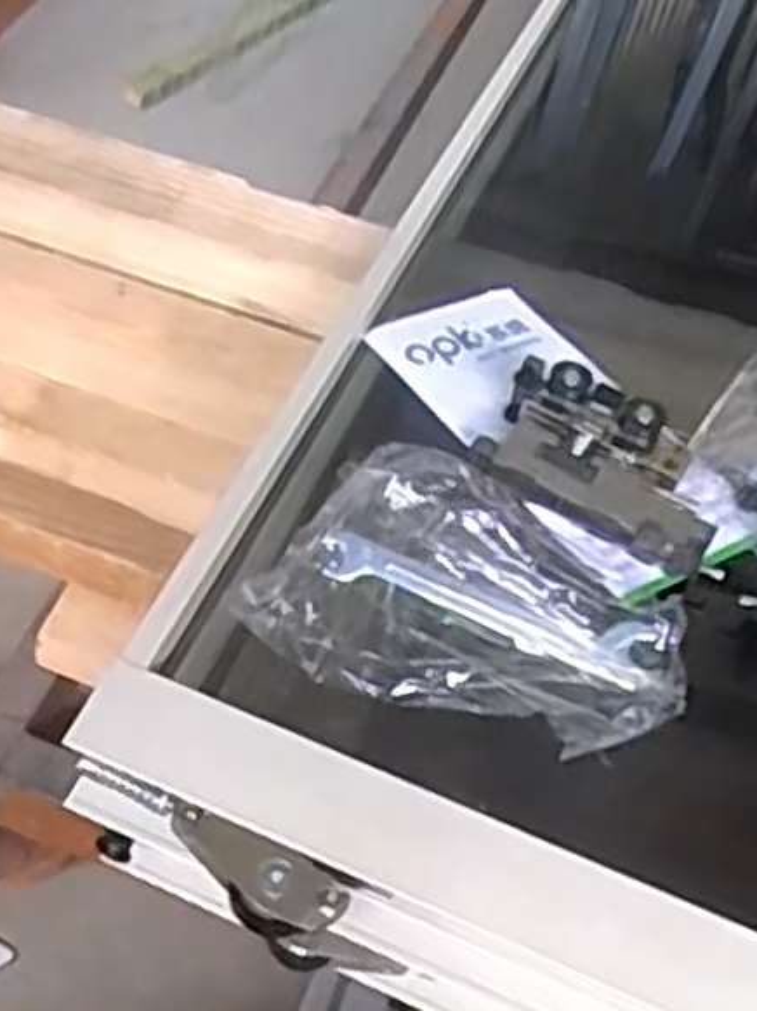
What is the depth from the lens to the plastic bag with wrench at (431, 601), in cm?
39.7
